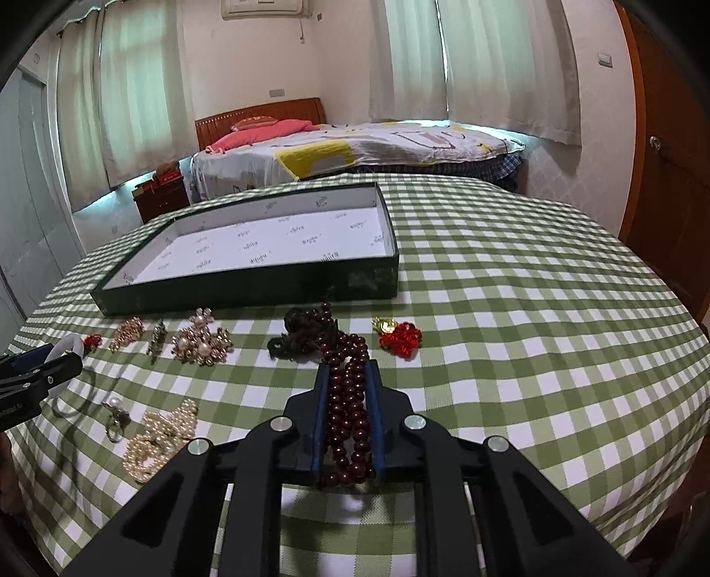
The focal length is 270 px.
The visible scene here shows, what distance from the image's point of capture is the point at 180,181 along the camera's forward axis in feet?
5.75

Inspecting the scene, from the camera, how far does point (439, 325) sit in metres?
0.17

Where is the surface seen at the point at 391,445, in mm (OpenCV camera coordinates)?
(12, 38, 66)

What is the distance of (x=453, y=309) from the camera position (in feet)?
0.60

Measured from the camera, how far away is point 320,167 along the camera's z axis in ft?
2.13

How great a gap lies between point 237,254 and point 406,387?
235 millimetres

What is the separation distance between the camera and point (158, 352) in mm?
177

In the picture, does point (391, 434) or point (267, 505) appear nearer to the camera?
point (267, 505)

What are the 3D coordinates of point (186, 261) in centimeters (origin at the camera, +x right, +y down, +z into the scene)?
(-19.9, -5.4, 29.5)

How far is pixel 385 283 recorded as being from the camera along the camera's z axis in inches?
7.38

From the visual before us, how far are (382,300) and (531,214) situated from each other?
0.31 metres

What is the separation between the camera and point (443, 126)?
4.436 ft

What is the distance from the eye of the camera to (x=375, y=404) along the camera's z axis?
3.28 inches

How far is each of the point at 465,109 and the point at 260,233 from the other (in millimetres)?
1714

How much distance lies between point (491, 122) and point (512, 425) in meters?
1.73

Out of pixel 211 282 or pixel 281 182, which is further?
pixel 281 182

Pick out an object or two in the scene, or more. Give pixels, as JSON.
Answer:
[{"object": "limp dark bead strand", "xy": [349, 400]}]

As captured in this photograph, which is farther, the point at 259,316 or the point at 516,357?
the point at 259,316
